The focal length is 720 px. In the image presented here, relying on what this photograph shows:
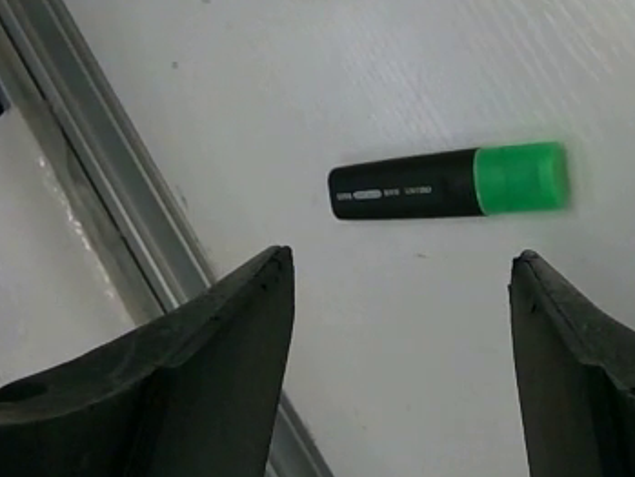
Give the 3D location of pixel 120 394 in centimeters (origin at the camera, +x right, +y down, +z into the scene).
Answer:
(-2.0, 1.6, 8.0)

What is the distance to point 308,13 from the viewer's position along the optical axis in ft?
1.039

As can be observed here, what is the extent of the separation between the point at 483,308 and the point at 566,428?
0.707 feet

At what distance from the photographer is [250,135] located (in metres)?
0.350

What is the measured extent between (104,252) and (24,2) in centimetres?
15.1

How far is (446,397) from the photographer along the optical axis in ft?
1.047

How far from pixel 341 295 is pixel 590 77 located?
15.2cm

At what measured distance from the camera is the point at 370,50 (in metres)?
0.303

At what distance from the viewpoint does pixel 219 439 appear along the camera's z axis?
10.5 cm

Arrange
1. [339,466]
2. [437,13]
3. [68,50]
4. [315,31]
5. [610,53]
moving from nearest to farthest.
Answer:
[610,53] → [437,13] → [315,31] → [339,466] → [68,50]

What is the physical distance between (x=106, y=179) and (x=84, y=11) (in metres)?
0.092

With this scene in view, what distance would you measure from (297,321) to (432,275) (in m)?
0.080

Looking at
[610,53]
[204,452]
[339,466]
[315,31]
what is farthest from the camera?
[339,466]

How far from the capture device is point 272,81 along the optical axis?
336 mm

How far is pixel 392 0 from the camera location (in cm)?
29.2

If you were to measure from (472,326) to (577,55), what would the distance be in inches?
4.79

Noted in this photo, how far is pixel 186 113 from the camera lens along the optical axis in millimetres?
371

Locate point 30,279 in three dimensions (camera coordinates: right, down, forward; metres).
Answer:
(-0.170, 0.023, 0.462)

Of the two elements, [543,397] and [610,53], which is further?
[610,53]

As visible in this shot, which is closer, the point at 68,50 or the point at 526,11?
the point at 526,11

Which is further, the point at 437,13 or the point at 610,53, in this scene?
the point at 437,13

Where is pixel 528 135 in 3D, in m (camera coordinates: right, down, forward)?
(0.083, -0.040, 0.271)

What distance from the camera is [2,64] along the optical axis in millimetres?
438
